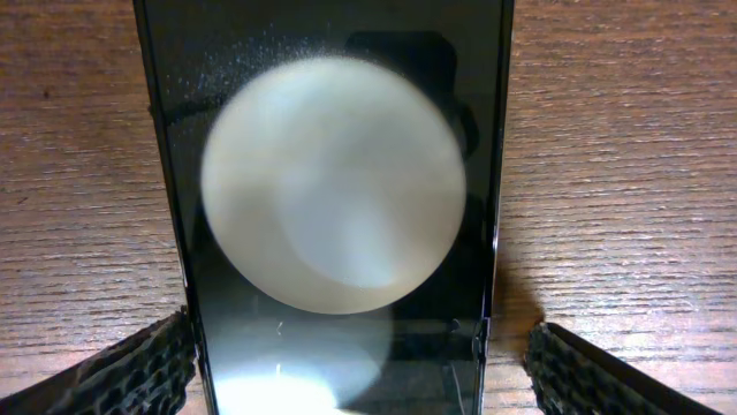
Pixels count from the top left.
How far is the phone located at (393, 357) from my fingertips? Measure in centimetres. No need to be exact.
1 centimetre

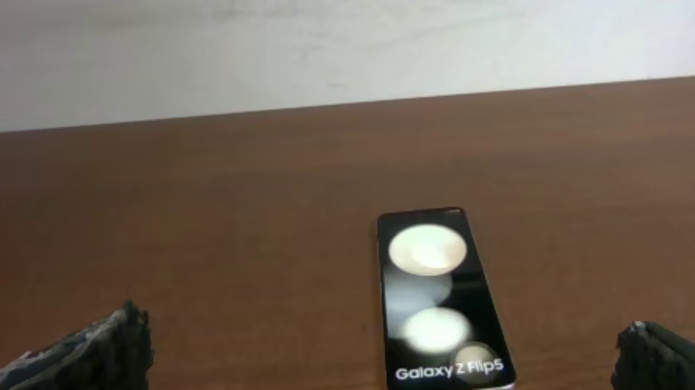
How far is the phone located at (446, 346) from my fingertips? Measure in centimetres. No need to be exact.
22 centimetres

